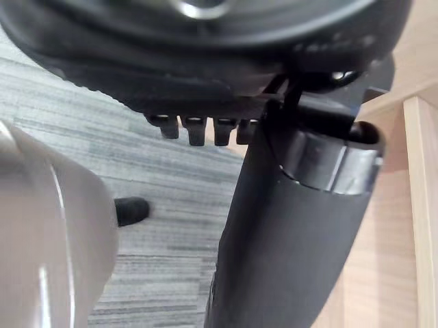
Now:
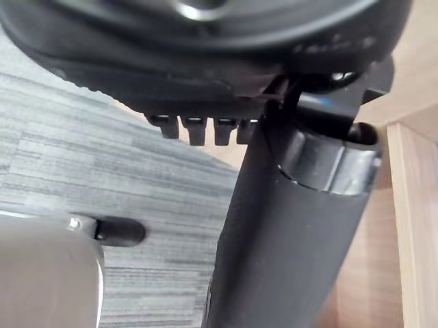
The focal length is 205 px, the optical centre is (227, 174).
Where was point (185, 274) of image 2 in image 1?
[187, 260]
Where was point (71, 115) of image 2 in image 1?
[64, 99]
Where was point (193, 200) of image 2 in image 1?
[194, 186]
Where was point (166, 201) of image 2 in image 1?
[167, 187]
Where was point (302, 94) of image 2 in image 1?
on the gripper
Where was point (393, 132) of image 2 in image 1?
[411, 107]
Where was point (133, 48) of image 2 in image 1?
on the gripper
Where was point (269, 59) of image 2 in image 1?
on the gripper
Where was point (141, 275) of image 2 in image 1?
[143, 261]
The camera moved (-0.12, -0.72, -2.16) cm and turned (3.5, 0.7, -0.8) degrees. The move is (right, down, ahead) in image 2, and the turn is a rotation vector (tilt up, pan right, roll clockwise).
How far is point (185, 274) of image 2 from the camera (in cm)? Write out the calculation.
Match in image 1: (187, 260)
Lens distortion: small
Corrected for the turn = (187, 260) rotated by (-3.5, -0.7, 0.8) degrees = (182, 275)
Disparity in x = 182 - 185 = -3 px, too small to triangulate
Depth by eye: about 56.5 cm
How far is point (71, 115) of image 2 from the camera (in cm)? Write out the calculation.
Match in image 1: (64, 99)
Lens distortion: small
Corrected for the turn = (64, 99) rotated by (-3.5, -0.7, 0.8) degrees = (64, 110)
Disparity in x = 64 - 71 = -7 px, too small to triangulate
Depth by eye: about 54.0 cm
